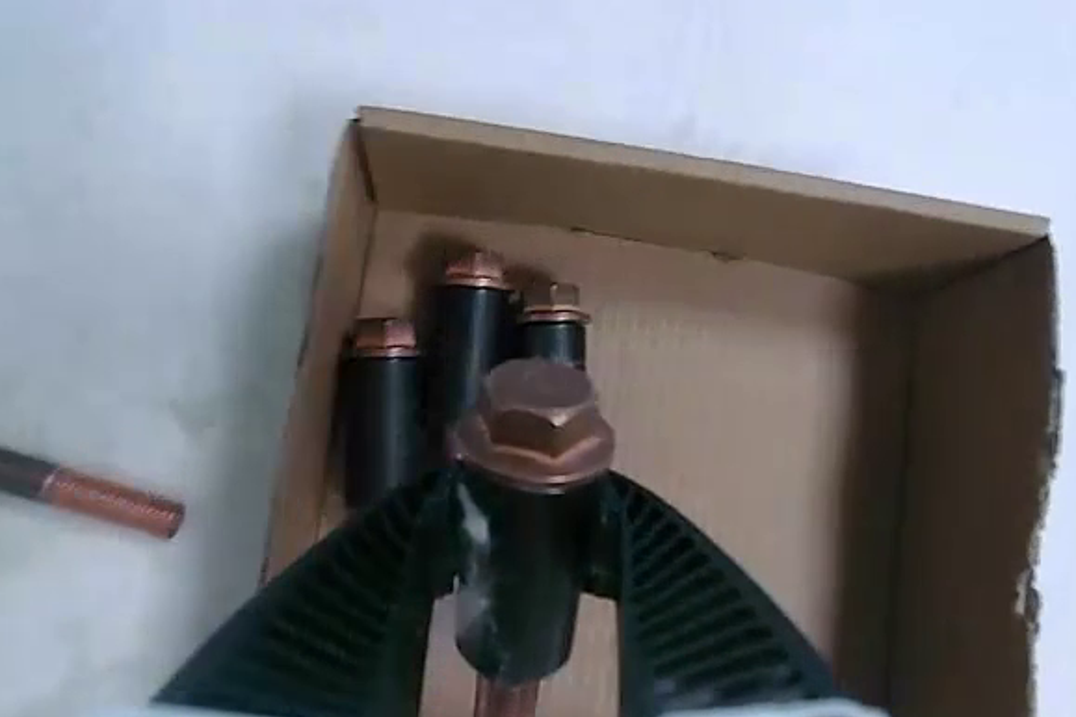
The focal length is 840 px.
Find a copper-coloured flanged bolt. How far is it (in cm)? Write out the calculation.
Position in the image: (538, 433)
Endpoints: (479, 395), (611, 461)
Apparent size = √((611 − 479)² + (461 − 395)²) = 148 px
Actual size ≈ 2.0 cm
Distance = focal length × actual size ÷ apparent size = 840 × 2.0 ÷ 148 = 11.4 cm
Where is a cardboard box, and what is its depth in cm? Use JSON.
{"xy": [822, 357], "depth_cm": 22.6}
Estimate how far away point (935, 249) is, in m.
0.20
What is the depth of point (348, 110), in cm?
22.1
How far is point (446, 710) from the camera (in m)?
0.20
